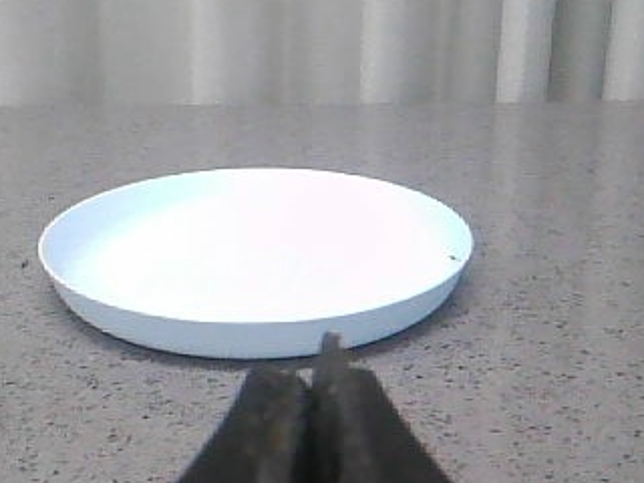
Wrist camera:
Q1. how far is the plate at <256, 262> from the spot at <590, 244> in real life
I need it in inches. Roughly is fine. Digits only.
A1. 6

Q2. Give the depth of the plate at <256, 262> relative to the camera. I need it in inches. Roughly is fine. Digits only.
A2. 18

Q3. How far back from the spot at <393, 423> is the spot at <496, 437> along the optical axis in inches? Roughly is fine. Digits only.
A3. 8

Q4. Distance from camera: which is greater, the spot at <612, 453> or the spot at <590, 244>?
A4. spot at <590, 244>

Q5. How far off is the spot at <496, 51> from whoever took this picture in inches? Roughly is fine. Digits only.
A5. 30

